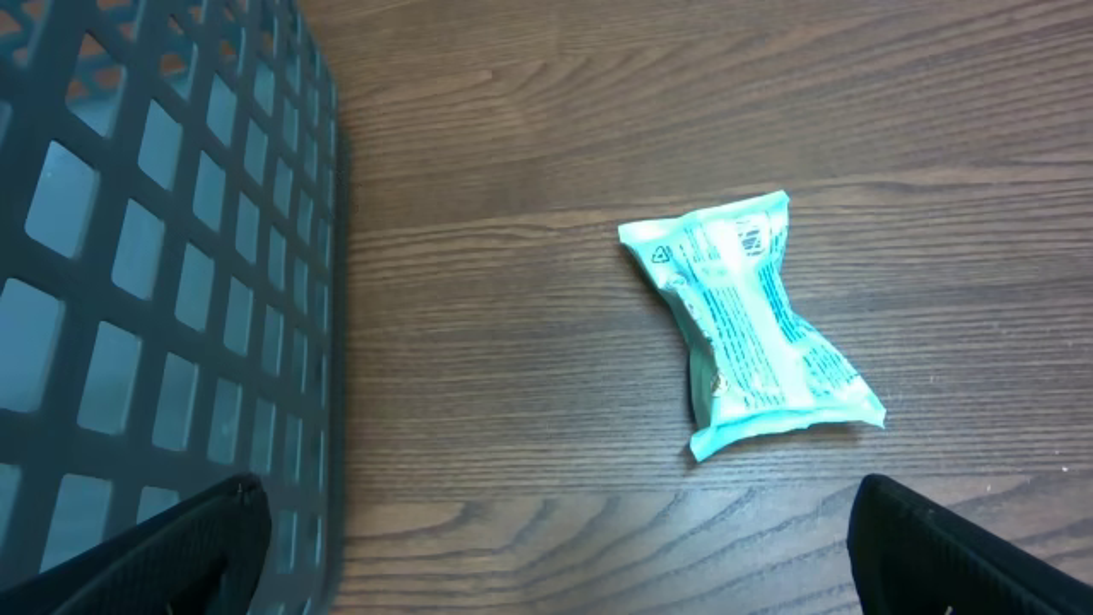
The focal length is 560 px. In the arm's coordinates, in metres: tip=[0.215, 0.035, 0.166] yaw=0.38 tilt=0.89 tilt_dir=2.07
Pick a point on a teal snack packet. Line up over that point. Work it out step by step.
Teal snack packet: pixel (776, 383)
Going straight down, the gripper lands at: (600, 539)
Offset right in the image: about 0.079 m
Offset up in the image: about 0.060 m
Image right, in the arm's axes = (cos(yaw), sin(yaw)) = (cos(0.38), sin(0.38)) = (0.929, 0.371)
Image up, in the arm's axes = (-sin(yaw), cos(yaw)) = (-0.371, 0.929)
Move = offset right * image right + offset up * image up = 0.079 * (0.929, 0.371) + 0.060 * (-0.371, 0.929) = (0.051, 0.085) m
New position = tip + move = (0.215, 0.035) + (0.051, 0.085) = (0.266, 0.120) m
Length of the move = sqrt(0.051^2 + 0.085^2) = 0.099 m
Lined up to begin with (within 0.02 m)? 0.099 >= 0.02, so no
